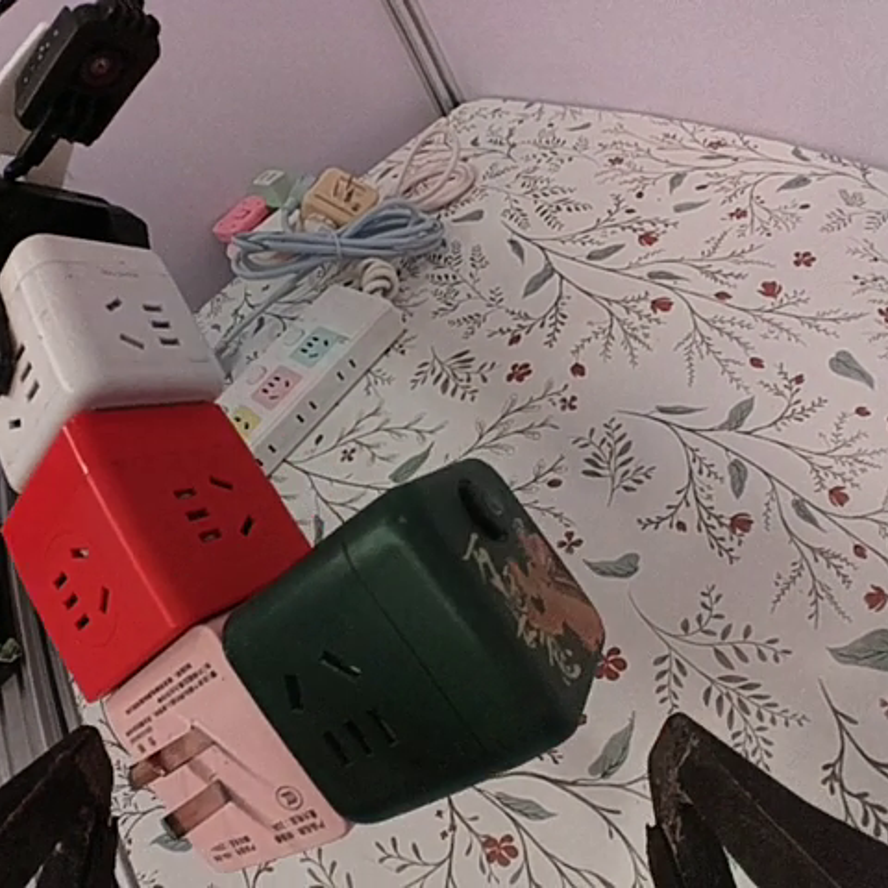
Pushing it toward the image centre, which direction does the red plug @ <150, 522> go: right or left?
right

With y measured upward from the image's bottom edge, which of the red plug @ <150, 522> or the white adapter @ <309, 369> comes first when sorting by y ascending?
the red plug

Applying a synthetic depth-of-field filter focused right near the lens, which would lose less detail, the white adapter @ <309, 369> or the red plug @ <150, 522>?
the red plug

Would you need to add to the white adapter @ <309, 369>'s x-coordinate to reach the centre's x?
yes

For a grab at the centre of this view, which way would the grab be too far relative to the red plug @ <150, 522>, left or right?
right

